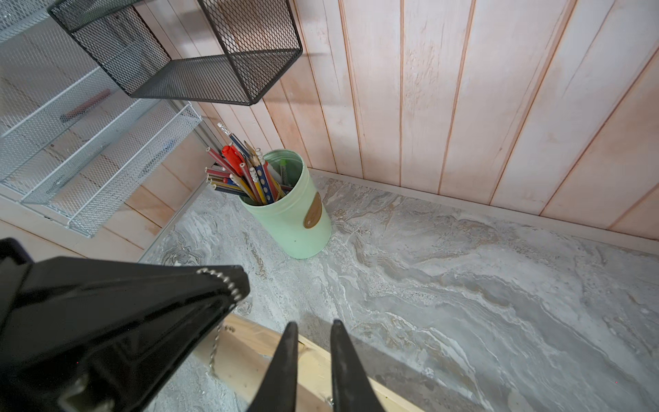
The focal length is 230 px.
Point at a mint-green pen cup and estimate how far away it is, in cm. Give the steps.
Position in the image: (300, 232)
Edge pixels: (264, 228), (313, 183)
Size in the image = √((313 - 264)² + (228 - 183)²) = 67 px
Actual size ≈ 9.6 cm
Distance = focal length × actual size / size in the image = 230 × 9.6 / 67 = 33.0 cm
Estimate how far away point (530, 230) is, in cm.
33.0
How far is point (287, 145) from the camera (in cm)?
54.8
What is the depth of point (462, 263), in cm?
33.5
